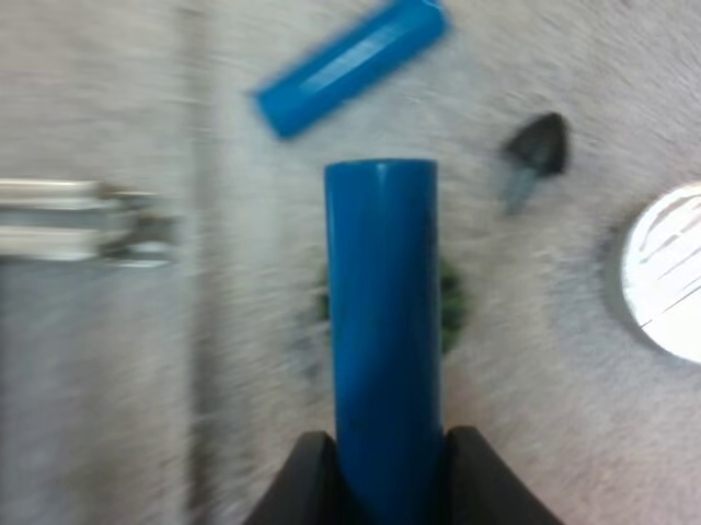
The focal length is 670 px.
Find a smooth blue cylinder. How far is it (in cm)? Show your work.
Pixel: (380, 201)
Edges: (333, 343), (438, 341)
Size in the image = sqrt((438 - 333)**2 + (343 - 341)**2) = 105 px
True size ~ 1.4 cm
Distance from the camera = focal length * true size / size in the image = 670 * 1.4 / 105 = 8.9 cm
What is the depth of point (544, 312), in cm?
21.0
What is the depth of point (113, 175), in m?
0.23
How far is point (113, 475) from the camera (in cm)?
22.7
